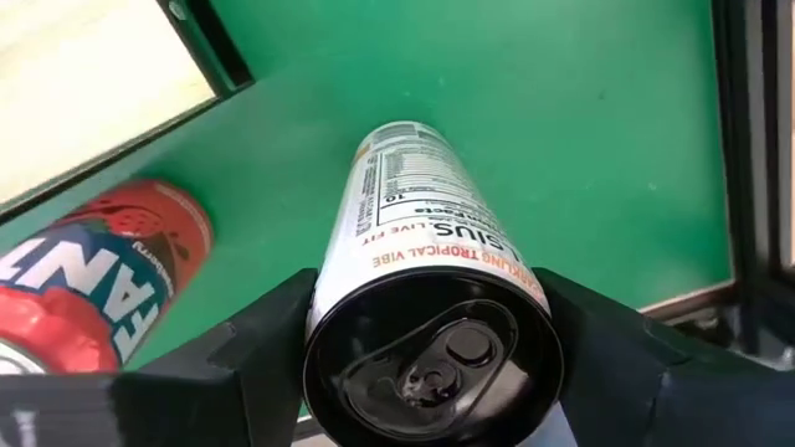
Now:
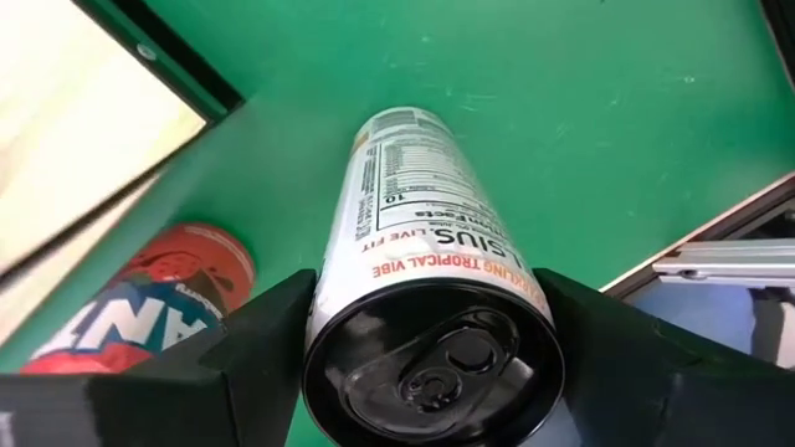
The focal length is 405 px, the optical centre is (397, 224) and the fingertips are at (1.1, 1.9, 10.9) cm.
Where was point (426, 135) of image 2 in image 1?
[426, 145]
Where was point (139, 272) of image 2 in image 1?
[98, 219]
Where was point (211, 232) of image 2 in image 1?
[180, 197]
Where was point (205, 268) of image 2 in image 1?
[167, 232]
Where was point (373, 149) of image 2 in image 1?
[374, 158]
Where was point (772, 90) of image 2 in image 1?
[711, 216]
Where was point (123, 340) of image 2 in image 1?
[68, 287]
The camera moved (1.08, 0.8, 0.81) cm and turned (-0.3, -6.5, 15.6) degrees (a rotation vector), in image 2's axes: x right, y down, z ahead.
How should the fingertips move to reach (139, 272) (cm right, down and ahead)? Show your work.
Same point in image 1: (98, 219)
Lens distortion: small
Corrected for the turn = (98, 219) rotated by (0.3, 6.5, -15.6) degrees = (172, 286)
Shift in x = 172 - 139 = 33 px
Pixels from centre = 172 - 397 = -225 px
Depth = (focal length * move right - pixels from centre * move ahead) / shift = (405 * 1.08 - (-225) * 0.81) / 33 = (437.4 - (-182.25)) / 33 = 619.65 / 33 = 18.8 cm
Right of the camera = (x - centre x) * depth / focal length = (139 - 397) * 18.8 / 405 = -12.0 cm
Down from the camera = (y - centre y) * depth / focal length = (272 - 224) * 18.8 / 405 = 2.2 cm
Offset = (right, down, depth) - fingertips = (-12.0, 2.2, 18.8) - (1.1, 1.9, 10.9) = (-13.1, 0.3, 7.9) cm
Would closing now pinch that exact spot? no
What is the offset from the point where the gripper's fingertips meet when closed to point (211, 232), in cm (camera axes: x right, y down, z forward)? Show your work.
Same point in image 1: (180, 197)
Lens distortion: small
Corrected for the turn = (180, 197) rotated by (0.3, 6.5, -15.6) degrees = (236, 247)
Shift in x = 236 - 211 = 25 px
Pixels from centre = 236 - 397 = -161 px
Depth = (focal length * move right - pixels from centre * move ahead) / shift = (405 * 1.08 - (-161) * 0.81) / 25 = (437.4 - (-130.41)) / 25 = 567.81 / 25 = 22.7 cm
Right of the camera = (x - centre x) * depth / focal length = (211 - 397) * 22.7 / 405 = -10.4 cm
Down from the camera = (y - centre y) * depth / focal length = (232 - 224) * 22.7 / 405 = 0.4 cm
Offset = (right, down, depth) - fingertips = (-10.4, 0.4, 22.7) - (1.1, 1.9, 10.9) = (-11.5, -1.5, 11.8) cm
Would closing now pinch that exact spot? no
